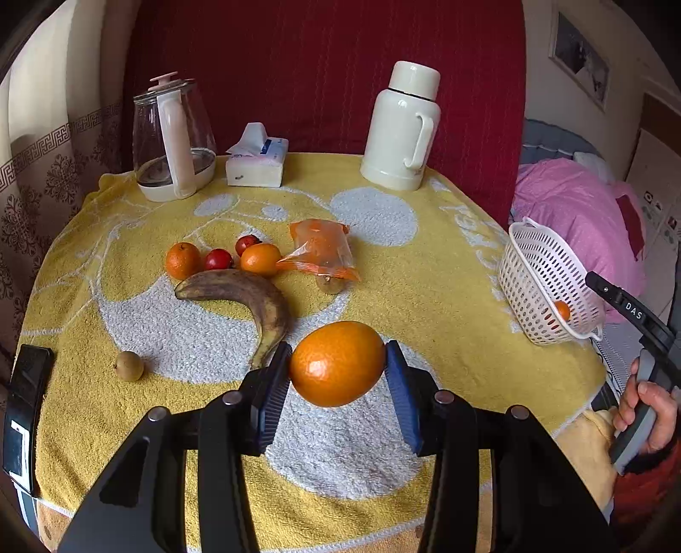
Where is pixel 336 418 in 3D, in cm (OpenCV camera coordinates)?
(-0.1, 10.3, 17.6)

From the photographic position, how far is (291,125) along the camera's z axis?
2.579 ft

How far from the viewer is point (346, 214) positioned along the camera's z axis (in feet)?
1.193

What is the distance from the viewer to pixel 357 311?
25.1 centimetres

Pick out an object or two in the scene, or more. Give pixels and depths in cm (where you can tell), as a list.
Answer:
- phone (26, 409)
- cream thermos (400, 128): 38.1 cm
- tissue box (256, 164): 36.9 cm
- orange plastic bag (321, 251): 24.6 cm
- dark banana (251, 298): 21.8 cm
- basket (549, 272): 30.4 cm

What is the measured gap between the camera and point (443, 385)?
205 mm

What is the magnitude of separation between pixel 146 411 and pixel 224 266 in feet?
0.520

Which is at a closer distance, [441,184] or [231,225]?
[231,225]

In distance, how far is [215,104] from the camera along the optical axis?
2.249 feet

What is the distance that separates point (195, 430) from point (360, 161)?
0.557 m

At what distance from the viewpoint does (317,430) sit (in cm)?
16.7

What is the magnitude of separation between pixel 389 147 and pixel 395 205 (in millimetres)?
115

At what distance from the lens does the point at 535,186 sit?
1076 mm

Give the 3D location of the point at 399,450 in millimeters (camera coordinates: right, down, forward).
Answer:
(46, 125, 160)

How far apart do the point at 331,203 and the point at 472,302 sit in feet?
0.794

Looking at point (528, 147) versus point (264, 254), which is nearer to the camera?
point (264, 254)

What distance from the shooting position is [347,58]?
677mm

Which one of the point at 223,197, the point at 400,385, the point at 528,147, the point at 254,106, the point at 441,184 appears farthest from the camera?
the point at 528,147
